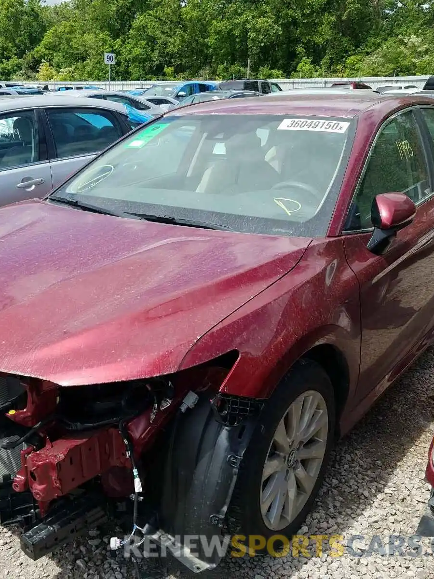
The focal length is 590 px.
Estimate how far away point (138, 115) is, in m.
7.31
